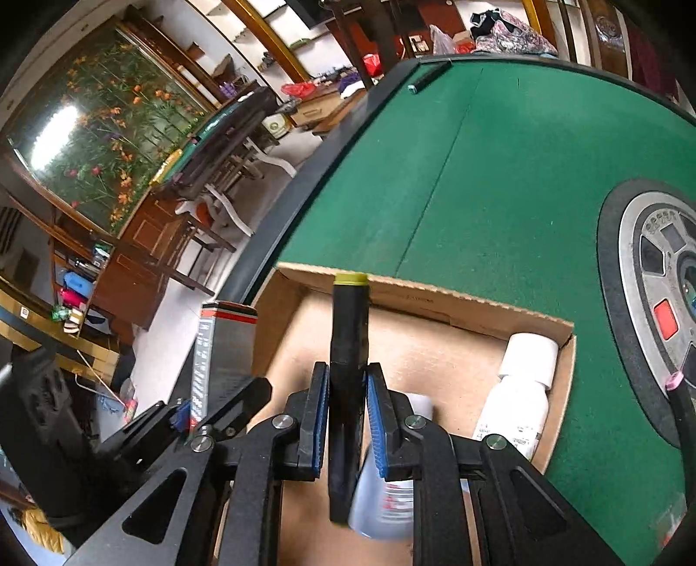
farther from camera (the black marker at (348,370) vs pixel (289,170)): Pixel (289,170)
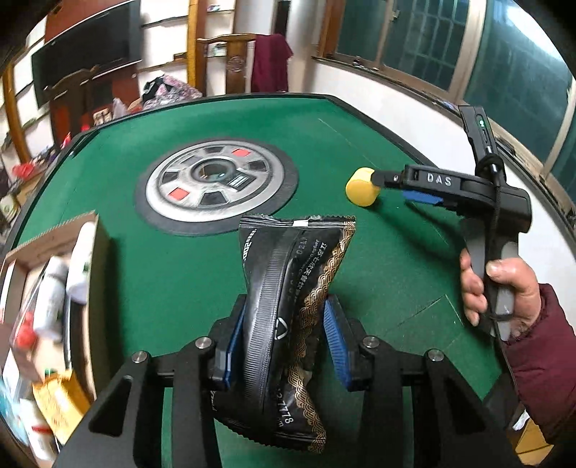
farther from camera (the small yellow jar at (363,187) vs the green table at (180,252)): The small yellow jar
